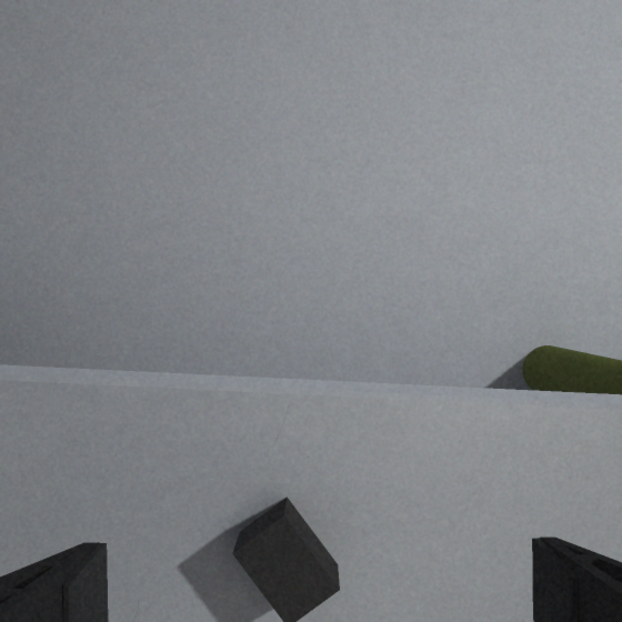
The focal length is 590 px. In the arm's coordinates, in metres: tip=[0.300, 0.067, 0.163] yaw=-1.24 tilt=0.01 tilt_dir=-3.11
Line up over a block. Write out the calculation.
Block: at (287, 562)
Going straight down, the gripper lands at: (318, 446)
Error right in the picture ≈ -0.011 m
Error up in the picture ≈ -0.036 m
Picture right, in the arm's axes = (cos(yaw), sin(yaw)) = (cos(-1.24), sin(-1.24)) = (0.325, -0.946)
Picture up, in the arm's axes = (-sin(yaw), cos(yaw)) = (0.946, 0.325)
Move = error right × picture right + error up × picture up = -0.011 × (0.325, -0.946) + (-0.036) × (0.946, 0.325) = (-0.038, -0.001) m
Goal = tip + move = (0.300, 0.067) + (-0.038, -0.001) = (0.262, 0.066) m
Length of the move = √((-0.038)² + (-0.001)²) = 0.038 m
Lined up already (within 0.02 m)? 0.038 ≥ 0.02, so no
